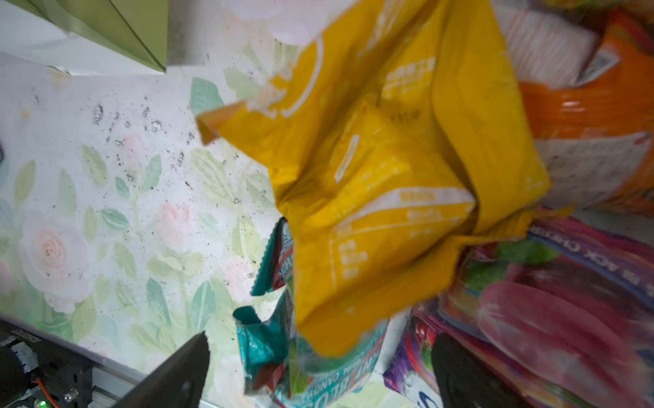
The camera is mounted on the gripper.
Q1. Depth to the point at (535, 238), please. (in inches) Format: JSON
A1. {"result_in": 4}

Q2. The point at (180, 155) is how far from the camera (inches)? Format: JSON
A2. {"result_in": 8}

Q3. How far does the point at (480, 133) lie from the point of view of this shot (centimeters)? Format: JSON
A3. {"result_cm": 7}

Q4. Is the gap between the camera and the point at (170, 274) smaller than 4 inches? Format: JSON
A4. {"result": false}

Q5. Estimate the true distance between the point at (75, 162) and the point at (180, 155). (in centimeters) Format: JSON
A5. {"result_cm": 13}

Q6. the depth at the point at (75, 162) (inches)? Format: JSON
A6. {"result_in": 9}

